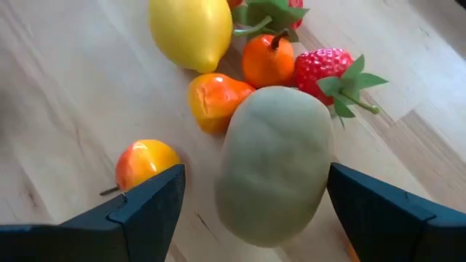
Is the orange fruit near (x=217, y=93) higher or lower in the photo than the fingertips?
The orange fruit near (x=217, y=93) is higher in the photo.

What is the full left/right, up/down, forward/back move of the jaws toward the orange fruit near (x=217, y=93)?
About 2 cm left, 3 cm up and 2 cm forward.

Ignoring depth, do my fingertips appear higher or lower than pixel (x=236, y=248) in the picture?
The fingertips are higher in the picture.

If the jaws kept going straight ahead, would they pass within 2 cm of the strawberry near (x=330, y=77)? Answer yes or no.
no

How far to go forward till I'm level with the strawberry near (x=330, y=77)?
The strawberry near (x=330, y=77) is 2 cm ahead.

